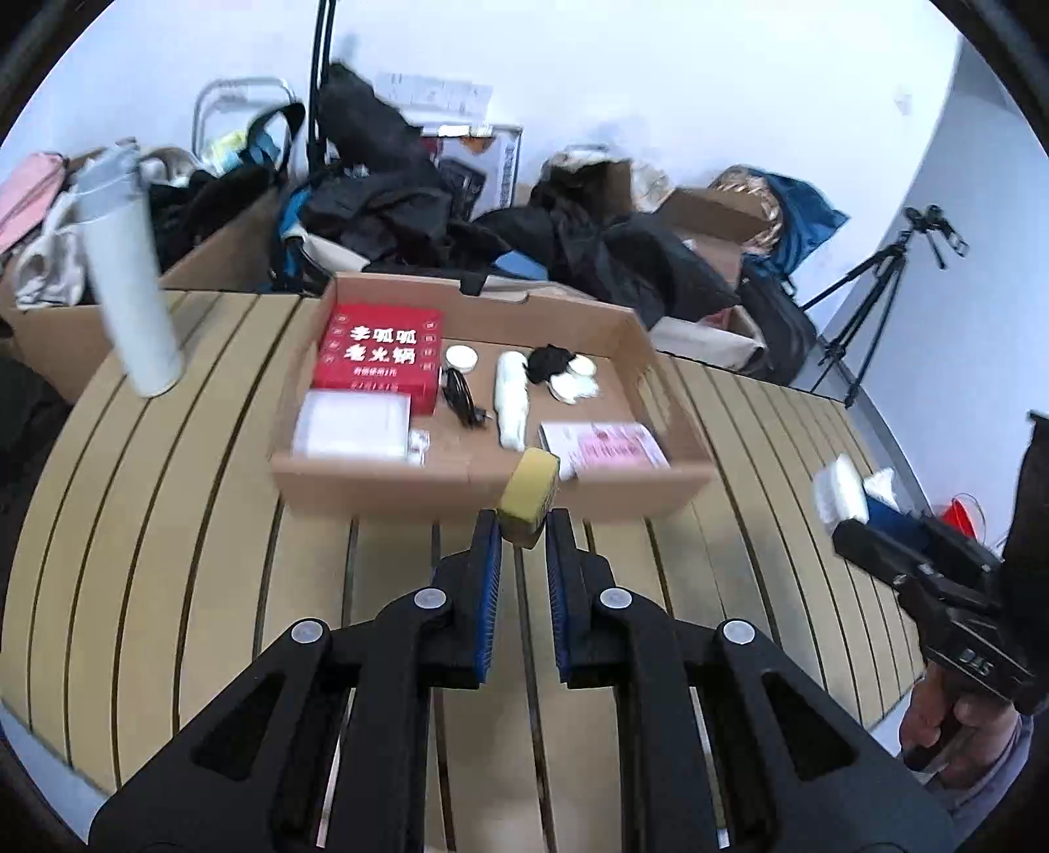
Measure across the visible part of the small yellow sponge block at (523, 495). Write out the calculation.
True span ≈ 1.4 cm
Edges: (505, 489), (550, 505)
Span in pixels = √((550 - 505)² + (505 - 489)²) = 48 px
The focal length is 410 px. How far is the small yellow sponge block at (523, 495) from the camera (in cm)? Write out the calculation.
Distance = focal length · true span / span in pixels = 410 · 1.4 / 48 = 12.0 cm
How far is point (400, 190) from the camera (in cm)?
48.3
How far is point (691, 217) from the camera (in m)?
0.542
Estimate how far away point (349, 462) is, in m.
0.213
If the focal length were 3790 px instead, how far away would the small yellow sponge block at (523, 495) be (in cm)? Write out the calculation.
Distance = focal length · true span / span in pixels = 3790 · 1.4 / 48 = 110.5 cm
